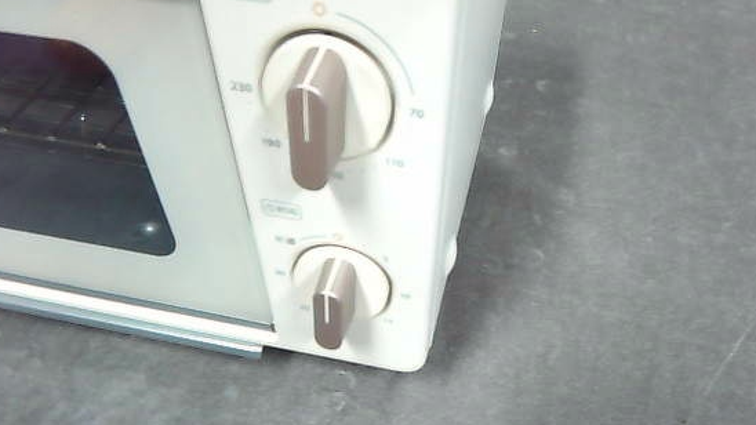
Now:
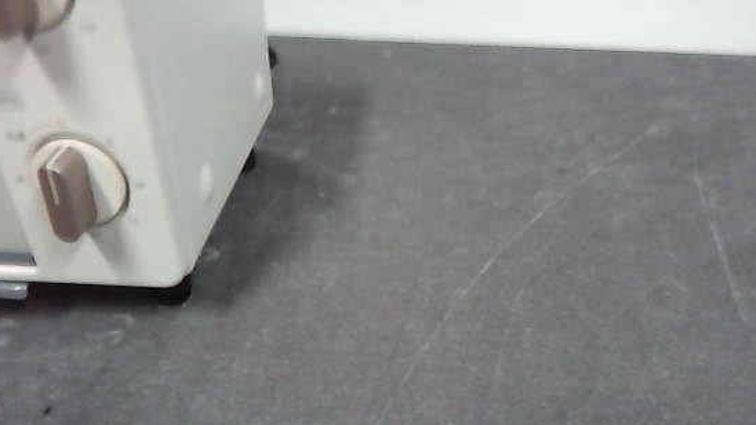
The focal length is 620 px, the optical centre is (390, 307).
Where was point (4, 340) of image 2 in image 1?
[234, 390]
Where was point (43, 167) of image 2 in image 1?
[320, 290]
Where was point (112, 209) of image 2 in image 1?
[371, 311]
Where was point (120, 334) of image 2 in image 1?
[344, 398]
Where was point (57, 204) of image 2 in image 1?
[326, 322]
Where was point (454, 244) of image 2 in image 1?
[694, 310]
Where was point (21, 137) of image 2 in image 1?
[290, 241]
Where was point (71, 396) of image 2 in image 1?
out of view
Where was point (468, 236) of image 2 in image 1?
[710, 299]
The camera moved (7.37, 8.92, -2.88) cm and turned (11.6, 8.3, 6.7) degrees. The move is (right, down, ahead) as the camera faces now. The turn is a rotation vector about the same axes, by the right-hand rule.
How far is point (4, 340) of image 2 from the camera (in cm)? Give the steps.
Match in image 1: (234, 390)
Lens distortion: small
With the camera's turn undone = (234, 390) rotated by (-11.6, -8.3, -6.7) degrees = (142, 556)
Parallax in y = 556 − 340 = 216 px
Pixels from centre = 556 − 307 = 249 px
Depth = (focal length × move down − pixels from centre × move ahead) ÷ parallax = (620 × 8.92 − 249 × (-2.88)) ÷ 216 = (5530.4 − (-717.12)) ÷ 216 = 6247.52 ÷ 216 = 28.9 cm
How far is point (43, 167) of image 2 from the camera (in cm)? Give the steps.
Match in image 1: (320, 290)
Lens distortion: small
With the camera's turn undone = (320, 290) rotated by (-11.6, -8.3, -6.7) degrees = (231, 432)
Parallax in y = 432 − 167 = 265 px
Pixels from centre = 432 − 307 = 125 px
Depth = (focal length × move down − pixels from centre × move ahead) ÷ parallax = (620 × 8.92 − 125 × (-2.88)) ÷ 265 = (5530.4 − (-360)) ÷ 265 = 5890.4 ÷ 265 = 22.2 cm
